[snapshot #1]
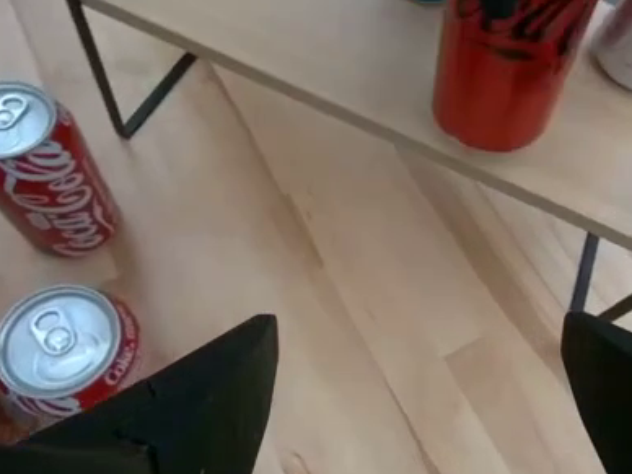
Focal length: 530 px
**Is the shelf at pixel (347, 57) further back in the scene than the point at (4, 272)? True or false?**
False.

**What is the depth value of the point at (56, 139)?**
0.32 m.

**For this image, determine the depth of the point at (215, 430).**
0.08 m.

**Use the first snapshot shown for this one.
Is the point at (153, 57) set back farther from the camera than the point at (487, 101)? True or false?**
True.

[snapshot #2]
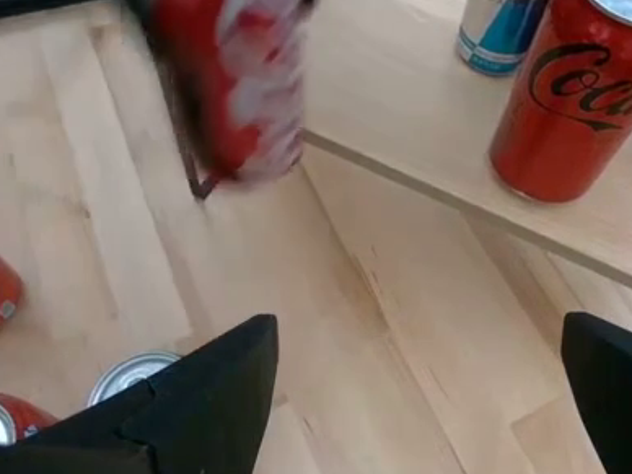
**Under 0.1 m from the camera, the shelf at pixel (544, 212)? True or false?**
False.

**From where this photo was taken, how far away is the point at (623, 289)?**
0.43 m.

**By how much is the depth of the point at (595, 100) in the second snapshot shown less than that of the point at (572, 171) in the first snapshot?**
0.07 m.

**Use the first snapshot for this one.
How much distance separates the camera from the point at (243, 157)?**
0.46 m.

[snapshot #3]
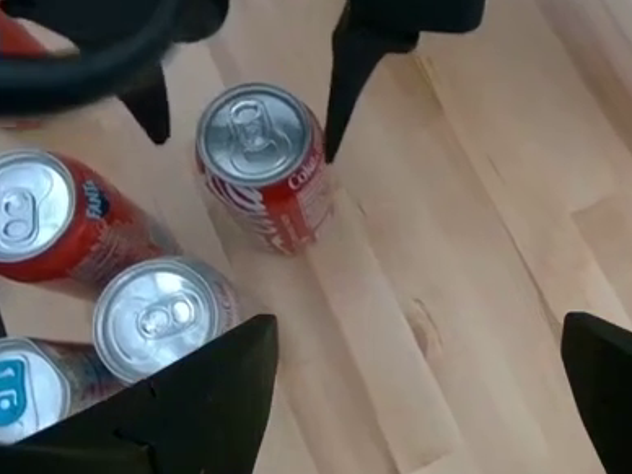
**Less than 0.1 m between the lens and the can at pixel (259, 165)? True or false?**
False.

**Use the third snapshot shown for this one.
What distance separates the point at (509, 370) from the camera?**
0.33 m.

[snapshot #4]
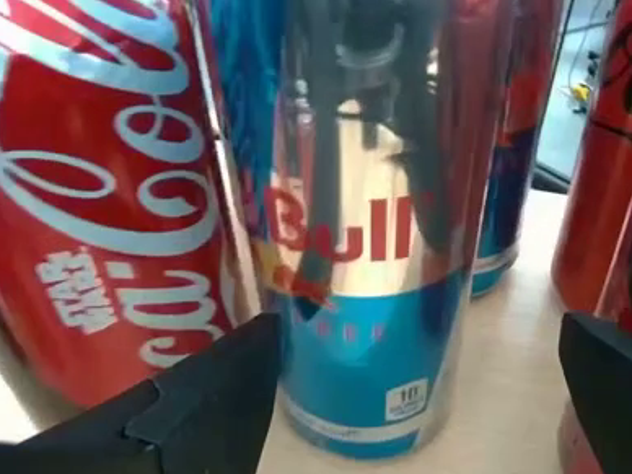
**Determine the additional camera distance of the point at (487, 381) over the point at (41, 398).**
0.03 m.

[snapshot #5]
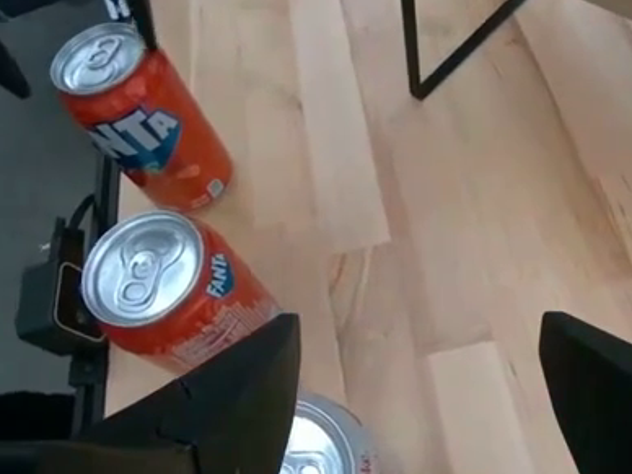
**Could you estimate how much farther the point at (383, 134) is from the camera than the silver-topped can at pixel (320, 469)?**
0.21 m.

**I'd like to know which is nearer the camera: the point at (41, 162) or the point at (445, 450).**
The point at (445, 450).

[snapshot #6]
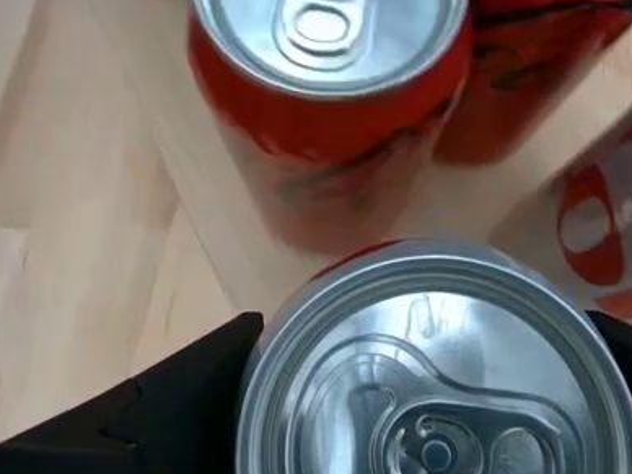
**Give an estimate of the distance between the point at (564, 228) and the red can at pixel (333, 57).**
0.10 m.

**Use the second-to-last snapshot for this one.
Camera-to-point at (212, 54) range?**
0.48 m.

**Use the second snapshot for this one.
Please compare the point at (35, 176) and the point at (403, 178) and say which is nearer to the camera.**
The point at (403, 178).

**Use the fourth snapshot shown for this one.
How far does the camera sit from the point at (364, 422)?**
0.13 m.

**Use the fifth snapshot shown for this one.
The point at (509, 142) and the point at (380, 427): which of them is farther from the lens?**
The point at (509, 142).

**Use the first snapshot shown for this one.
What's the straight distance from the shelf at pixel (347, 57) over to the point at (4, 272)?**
0.28 m.

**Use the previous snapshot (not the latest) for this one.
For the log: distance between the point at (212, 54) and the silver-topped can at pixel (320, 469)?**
0.39 m.

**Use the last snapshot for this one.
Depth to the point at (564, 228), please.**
0.16 m.

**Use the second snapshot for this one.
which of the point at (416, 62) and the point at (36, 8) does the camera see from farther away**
The point at (36, 8).

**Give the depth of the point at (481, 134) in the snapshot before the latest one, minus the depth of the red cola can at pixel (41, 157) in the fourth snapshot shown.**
0.27 m.

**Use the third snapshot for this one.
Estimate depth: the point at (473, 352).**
0.34 m.

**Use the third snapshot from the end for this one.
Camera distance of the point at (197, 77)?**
0.12 m.

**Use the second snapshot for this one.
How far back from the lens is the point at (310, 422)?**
0.38 m.

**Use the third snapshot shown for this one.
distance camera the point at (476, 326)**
0.34 m.

